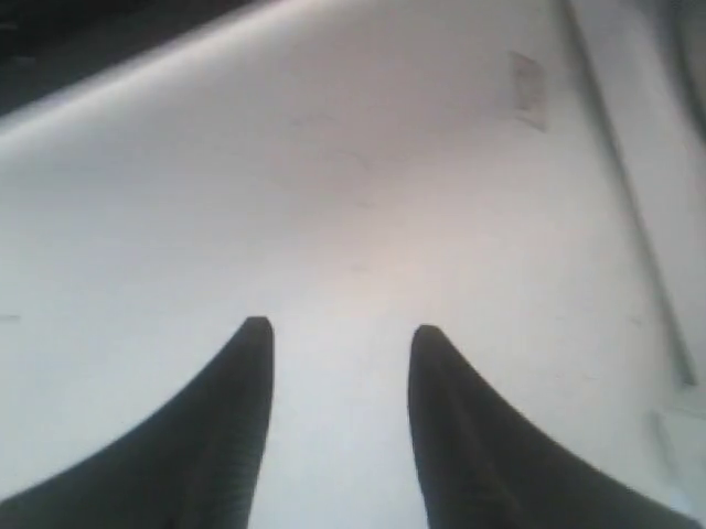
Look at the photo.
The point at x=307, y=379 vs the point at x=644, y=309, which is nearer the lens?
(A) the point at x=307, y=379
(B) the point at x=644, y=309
A
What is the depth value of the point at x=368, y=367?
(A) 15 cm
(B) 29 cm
B
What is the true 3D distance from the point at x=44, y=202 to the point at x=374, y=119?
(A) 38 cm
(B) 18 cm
B
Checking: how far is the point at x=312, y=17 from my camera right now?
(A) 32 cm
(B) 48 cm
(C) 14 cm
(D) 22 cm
A
